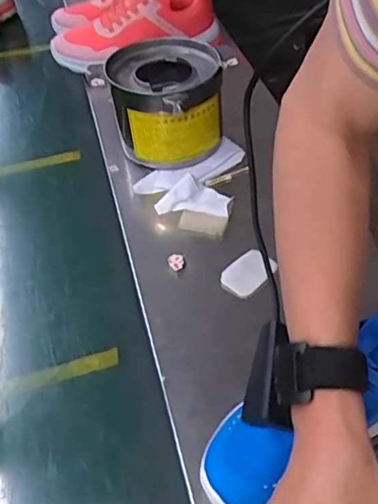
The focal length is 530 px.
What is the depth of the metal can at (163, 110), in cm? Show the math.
Edges: (163, 38), (163, 169)
Actual size ≈ 17.3 cm
Size in the image = 169 - 38 = 131 px
Distance from the camera = focal length · actual size / size in the image = 530 · 17.3 / 131 = 70.0 cm
